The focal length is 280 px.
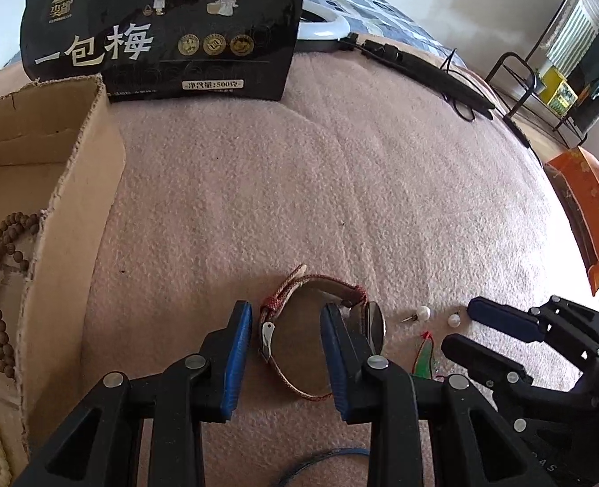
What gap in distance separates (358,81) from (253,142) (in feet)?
0.510

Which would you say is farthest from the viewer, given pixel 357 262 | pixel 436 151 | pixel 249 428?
pixel 436 151

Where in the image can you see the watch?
[319,338]

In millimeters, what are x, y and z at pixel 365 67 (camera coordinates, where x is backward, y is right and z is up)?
(-269, 80, 205)

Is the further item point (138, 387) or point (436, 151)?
point (436, 151)

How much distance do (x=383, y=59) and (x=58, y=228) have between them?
0.358 meters

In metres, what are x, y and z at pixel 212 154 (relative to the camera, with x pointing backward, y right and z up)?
(-0.163, -0.055, 0.057)

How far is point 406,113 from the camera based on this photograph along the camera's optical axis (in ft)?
0.792

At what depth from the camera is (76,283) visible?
92 mm

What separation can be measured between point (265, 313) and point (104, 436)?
0.088 m

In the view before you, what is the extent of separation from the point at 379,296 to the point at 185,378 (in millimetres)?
112

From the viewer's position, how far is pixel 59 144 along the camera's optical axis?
11.9cm

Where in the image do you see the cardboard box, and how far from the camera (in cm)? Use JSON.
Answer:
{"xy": [72, 209], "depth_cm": 8.2}

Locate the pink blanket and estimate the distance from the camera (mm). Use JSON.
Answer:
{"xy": [282, 190], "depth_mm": 163}

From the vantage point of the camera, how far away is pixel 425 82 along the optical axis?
29.0 cm

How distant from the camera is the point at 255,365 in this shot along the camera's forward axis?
0.118 m

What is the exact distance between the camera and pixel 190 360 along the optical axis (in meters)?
0.076

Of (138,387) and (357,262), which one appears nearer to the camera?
(138,387)

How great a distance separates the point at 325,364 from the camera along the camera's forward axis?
0.412 feet

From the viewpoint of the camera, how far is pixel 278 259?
144 mm
